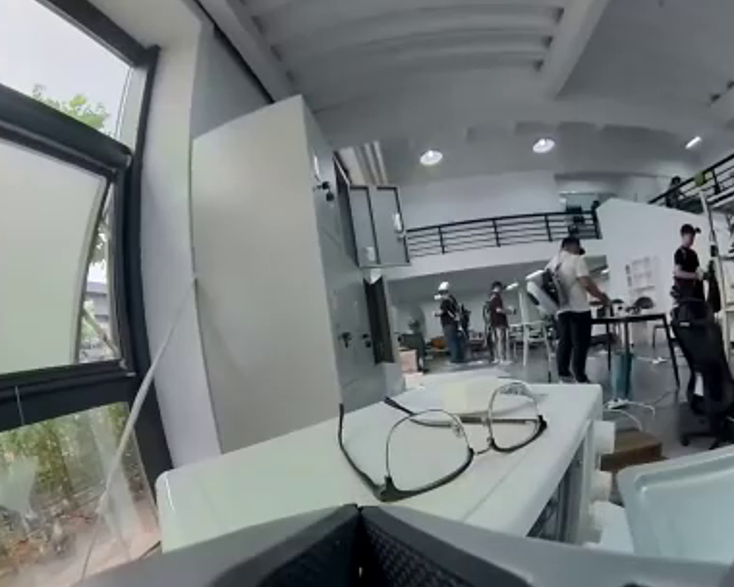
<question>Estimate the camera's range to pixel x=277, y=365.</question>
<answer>The distance between the lens and pixel x=277, y=365 is 73.9 cm.</answer>
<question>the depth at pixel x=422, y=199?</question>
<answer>Pixel x=422, y=199 has a depth from the camera of 648.5 cm.</answer>
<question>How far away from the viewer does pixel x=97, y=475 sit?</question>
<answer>From the look of it, pixel x=97, y=475 is 63.7 cm from the camera.</answer>
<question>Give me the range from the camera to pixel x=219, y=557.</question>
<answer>The estimated depth of pixel x=219, y=557 from the camera is 4.7 cm.</answer>
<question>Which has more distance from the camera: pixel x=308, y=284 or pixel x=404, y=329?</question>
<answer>Ranking pixel x=404, y=329 and pixel x=308, y=284 by depth, the farther comes out as pixel x=404, y=329.</answer>
